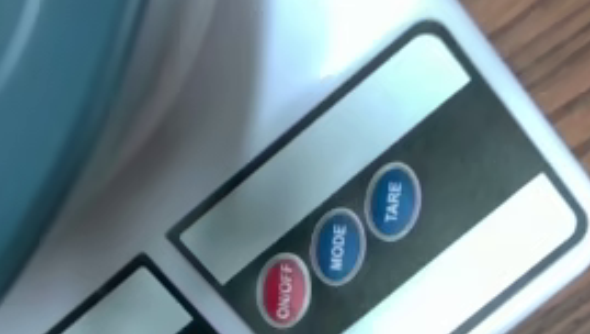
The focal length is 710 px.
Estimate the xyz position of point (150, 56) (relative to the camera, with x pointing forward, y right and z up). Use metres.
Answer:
(0.135, -0.027, 0.020)

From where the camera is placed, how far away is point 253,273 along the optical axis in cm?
14.4

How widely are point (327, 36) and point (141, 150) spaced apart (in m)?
0.043

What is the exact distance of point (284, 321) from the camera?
0.146 meters

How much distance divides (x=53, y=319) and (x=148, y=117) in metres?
0.046

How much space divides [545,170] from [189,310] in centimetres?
7.7

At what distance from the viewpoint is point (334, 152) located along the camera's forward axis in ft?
0.464

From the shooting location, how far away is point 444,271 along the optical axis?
0.145 meters

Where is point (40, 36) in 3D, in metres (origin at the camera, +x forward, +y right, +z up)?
(0.128, -0.044, 0.023)

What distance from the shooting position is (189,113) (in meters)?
0.140

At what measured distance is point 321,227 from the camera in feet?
0.469

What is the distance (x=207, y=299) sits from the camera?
0.475 ft

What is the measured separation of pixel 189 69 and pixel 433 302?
68mm

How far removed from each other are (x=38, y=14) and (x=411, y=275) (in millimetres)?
86

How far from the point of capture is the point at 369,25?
0.139 m

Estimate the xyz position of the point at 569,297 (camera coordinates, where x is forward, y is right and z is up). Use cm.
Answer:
(16.0, 6.3, -3.0)

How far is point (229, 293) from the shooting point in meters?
0.145
